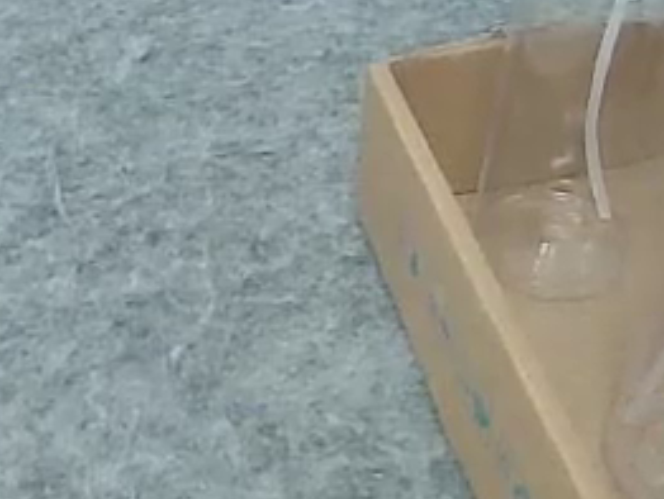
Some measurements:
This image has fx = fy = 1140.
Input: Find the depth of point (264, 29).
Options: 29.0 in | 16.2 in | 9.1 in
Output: 16.2 in
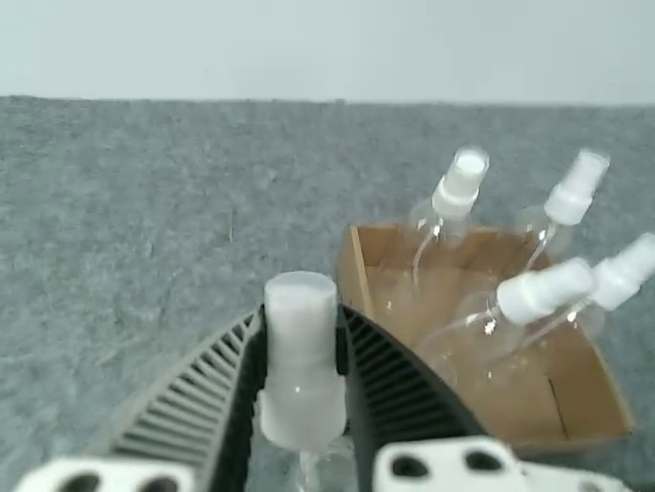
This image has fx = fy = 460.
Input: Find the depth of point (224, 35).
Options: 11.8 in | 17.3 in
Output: 17.3 in
